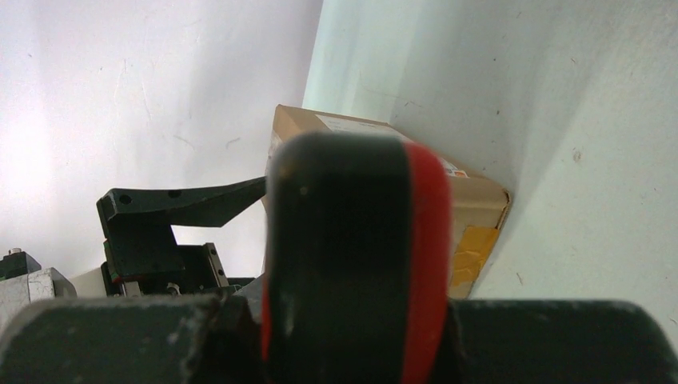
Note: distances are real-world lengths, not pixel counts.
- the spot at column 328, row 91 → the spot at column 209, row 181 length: 36.2cm.
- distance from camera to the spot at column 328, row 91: 54.5cm.
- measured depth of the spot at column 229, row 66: 65.9cm.
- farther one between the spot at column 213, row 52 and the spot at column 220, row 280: The spot at column 213, row 52.
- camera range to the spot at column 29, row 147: 61.5cm.
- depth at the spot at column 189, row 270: 27.9cm.
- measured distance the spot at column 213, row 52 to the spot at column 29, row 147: 37.4cm.
